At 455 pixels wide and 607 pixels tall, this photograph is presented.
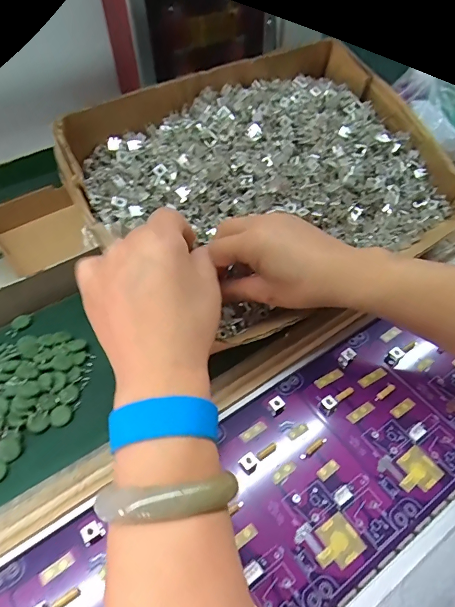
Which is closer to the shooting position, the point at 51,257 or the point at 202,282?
the point at 202,282

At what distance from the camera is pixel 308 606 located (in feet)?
0.839

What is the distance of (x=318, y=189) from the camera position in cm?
41.2

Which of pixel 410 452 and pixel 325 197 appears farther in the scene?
pixel 325 197

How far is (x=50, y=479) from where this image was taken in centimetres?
29.3

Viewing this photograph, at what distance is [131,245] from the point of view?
0.226 m

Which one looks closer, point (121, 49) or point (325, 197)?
point (325, 197)

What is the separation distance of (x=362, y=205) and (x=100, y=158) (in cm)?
27.1

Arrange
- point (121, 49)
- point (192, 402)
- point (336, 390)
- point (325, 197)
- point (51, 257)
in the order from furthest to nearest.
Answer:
point (121, 49) > point (51, 257) > point (325, 197) > point (336, 390) > point (192, 402)

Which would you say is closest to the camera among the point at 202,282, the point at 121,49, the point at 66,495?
the point at 202,282

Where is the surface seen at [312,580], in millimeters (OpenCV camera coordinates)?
(56, 184, 265)

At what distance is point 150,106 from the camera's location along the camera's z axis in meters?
0.419

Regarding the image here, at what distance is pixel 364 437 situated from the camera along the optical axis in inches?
12.75

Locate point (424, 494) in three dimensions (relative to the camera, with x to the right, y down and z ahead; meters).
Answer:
(0.147, 0.143, 0.297)

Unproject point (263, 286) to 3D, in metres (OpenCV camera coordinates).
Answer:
(0.028, -0.013, 0.312)

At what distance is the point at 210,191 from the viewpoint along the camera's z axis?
15.68 inches

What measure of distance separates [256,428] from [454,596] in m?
0.164

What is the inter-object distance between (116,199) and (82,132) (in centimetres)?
8.7

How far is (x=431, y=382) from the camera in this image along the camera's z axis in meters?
0.352

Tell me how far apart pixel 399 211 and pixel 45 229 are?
473 mm

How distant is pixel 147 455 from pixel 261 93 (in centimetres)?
41.1

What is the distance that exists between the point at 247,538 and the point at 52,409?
18.3cm

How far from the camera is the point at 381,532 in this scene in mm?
282
